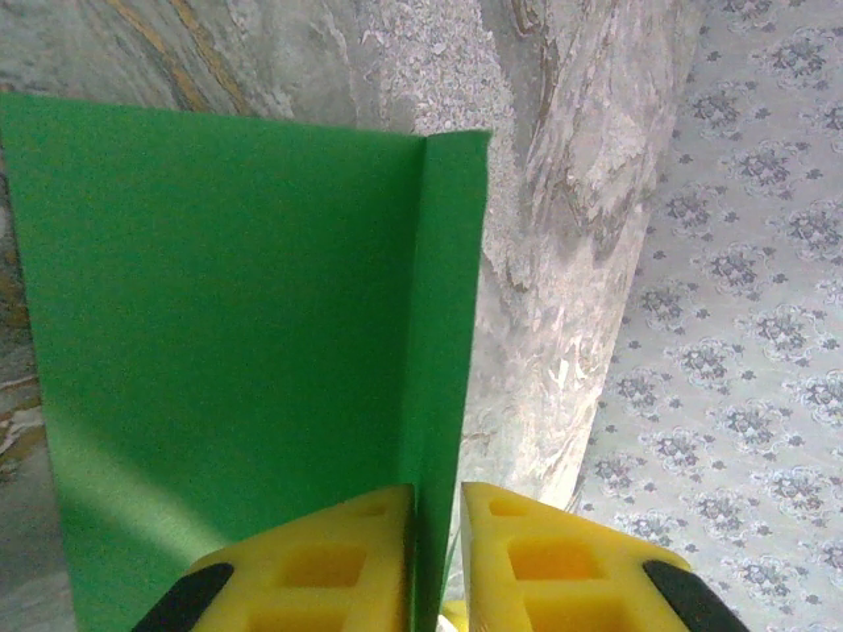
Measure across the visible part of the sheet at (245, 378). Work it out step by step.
Actual size ≈ 6.0 cm
Opposite edges: (37, 362), (465, 396)
Size in the image = sqrt((465 - 37)^2 + (396 - 362)^2) = 429 px
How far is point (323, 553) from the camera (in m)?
0.071
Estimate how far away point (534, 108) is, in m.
0.199
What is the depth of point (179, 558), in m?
0.101
